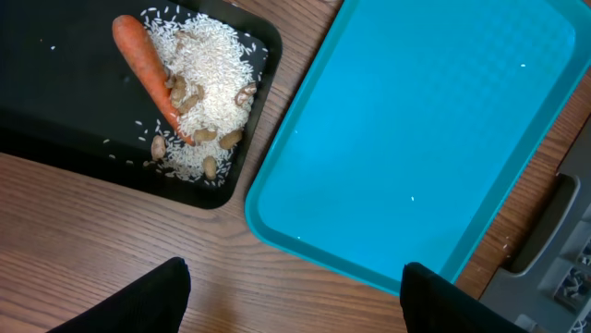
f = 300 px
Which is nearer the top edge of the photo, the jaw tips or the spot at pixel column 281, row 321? The jaw tips.
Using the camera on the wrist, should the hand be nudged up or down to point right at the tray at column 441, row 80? up
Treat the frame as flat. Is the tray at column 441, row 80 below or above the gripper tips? Above.
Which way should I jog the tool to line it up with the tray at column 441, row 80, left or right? right
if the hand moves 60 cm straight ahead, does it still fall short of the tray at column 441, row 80 No.
